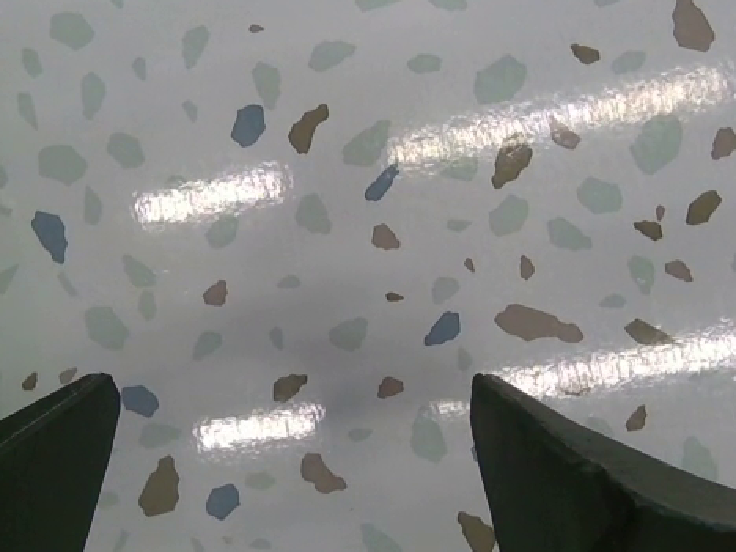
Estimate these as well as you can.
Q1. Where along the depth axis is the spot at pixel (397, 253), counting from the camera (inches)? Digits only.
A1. 8.9

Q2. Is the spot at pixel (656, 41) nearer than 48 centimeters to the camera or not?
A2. yep

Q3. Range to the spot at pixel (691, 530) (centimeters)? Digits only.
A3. 6.4

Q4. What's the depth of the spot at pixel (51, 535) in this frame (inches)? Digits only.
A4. 4.2

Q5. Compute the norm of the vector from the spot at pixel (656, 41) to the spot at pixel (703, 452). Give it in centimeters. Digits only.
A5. 14.6

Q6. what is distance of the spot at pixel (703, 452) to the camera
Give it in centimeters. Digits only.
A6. 22.6

